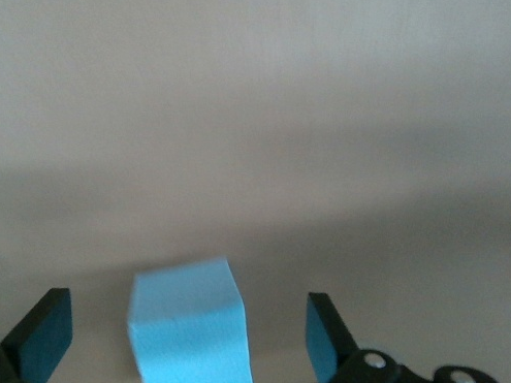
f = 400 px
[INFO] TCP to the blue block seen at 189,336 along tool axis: 2.0 centimeters.
